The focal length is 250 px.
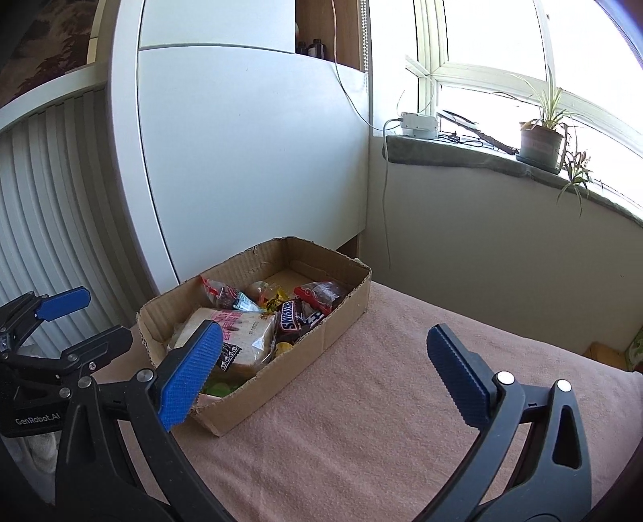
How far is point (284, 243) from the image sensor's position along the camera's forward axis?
38.8 centimetres

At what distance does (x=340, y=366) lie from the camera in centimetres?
24.9

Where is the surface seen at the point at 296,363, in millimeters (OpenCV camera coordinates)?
(-25, 104, 220)

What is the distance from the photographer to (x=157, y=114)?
24.0 cm

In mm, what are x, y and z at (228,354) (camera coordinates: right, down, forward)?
(-89, 95, 209)

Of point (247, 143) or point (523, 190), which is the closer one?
point (247, 143)

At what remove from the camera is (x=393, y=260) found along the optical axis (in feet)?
2.59

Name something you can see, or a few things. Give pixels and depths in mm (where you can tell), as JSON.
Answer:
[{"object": "pink cloth", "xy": [361, 421], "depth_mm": 191}, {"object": "potted plant", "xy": [540, 138]}]

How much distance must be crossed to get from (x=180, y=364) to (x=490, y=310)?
81.1 cm

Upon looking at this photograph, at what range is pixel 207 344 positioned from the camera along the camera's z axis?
0.09 metres

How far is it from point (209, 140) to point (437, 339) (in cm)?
38.2

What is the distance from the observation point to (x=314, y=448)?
6.60 inches

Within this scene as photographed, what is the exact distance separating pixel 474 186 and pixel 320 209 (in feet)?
1.36

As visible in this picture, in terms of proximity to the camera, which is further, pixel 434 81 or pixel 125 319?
pixel 434 81

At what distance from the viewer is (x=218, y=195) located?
1.217 feet

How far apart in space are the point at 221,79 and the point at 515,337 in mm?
575

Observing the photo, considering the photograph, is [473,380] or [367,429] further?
[367,429]

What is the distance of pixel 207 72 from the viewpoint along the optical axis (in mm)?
269
